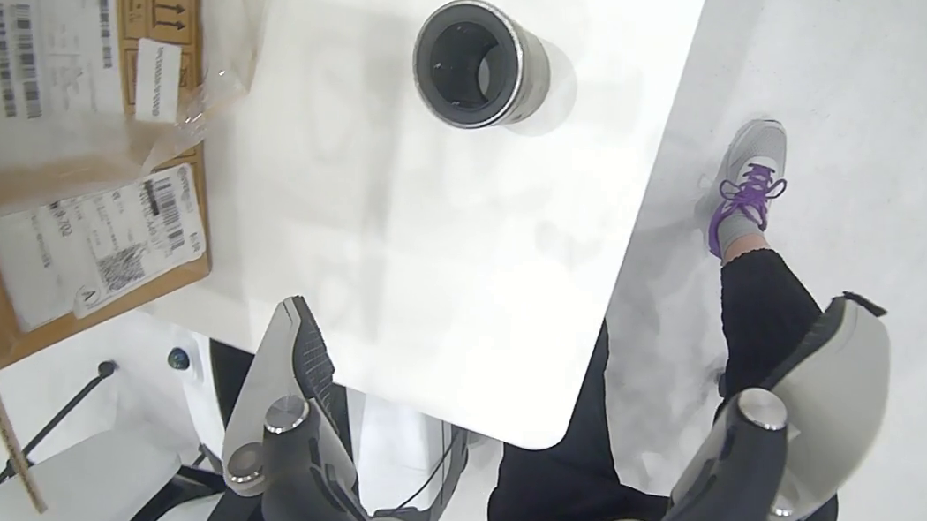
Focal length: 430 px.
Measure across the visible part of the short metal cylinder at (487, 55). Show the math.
Physical size ≈ 5.2 cm
Opposite edges: (440, 118), (514, 21)
Apparent size = √((514 - 440)² + (118 - 21)²) = 122 px
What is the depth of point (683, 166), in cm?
83.9
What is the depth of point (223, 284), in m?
0.341
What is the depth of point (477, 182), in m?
0.272
